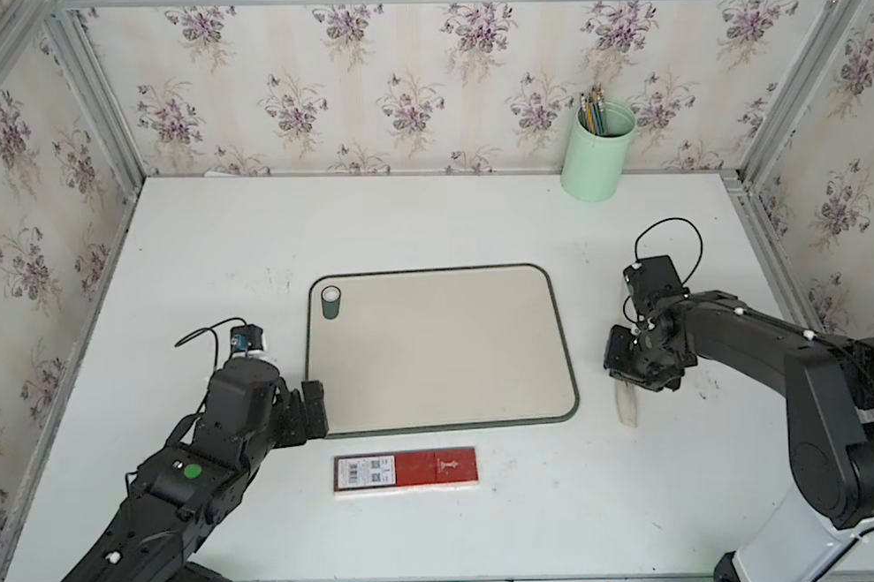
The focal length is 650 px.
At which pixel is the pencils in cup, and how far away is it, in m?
(591, 113), 1.109 m
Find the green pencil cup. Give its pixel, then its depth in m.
(593, 168), 1.144 m
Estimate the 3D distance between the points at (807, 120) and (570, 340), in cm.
58.4
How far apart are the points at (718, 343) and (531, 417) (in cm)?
34.2
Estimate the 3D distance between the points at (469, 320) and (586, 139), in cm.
37.0
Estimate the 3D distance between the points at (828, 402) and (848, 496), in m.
0.067
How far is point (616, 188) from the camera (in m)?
1.219
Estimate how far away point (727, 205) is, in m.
1.198
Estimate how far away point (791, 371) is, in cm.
51.0
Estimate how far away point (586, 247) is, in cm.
112.9
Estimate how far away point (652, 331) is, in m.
0.729
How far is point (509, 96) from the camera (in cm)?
116.0
